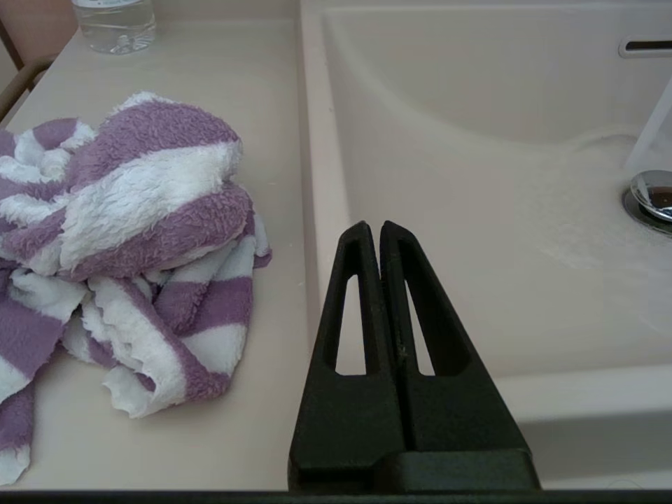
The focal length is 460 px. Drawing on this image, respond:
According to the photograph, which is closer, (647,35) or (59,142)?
(59,142)

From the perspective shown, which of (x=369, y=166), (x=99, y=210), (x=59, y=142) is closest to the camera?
(x=99, y=210)

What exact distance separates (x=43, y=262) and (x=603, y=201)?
0.412m

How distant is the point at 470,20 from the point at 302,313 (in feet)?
1.003

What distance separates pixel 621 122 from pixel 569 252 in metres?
0.184

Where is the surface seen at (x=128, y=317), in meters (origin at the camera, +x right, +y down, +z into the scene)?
(-0.086, 0.027, 0.187)

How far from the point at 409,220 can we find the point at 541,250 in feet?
0.343

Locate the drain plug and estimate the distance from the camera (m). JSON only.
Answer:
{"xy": [671, 200], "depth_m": 0.386}

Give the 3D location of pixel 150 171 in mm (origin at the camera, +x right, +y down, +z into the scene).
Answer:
(-74, -32, 181)

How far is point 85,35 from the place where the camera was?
42.4 centimetres

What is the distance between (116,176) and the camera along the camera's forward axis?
17.7cm

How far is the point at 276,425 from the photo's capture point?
0.189 m

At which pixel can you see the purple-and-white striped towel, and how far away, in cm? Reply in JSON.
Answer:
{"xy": [98, 231], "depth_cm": 17.5}

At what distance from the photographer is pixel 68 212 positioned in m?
0.175

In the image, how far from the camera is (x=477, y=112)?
427mm

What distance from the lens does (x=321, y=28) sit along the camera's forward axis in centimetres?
34.4

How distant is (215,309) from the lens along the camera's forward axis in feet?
0.687

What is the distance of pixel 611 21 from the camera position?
0.396 meters

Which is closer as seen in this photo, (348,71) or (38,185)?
(38,185)
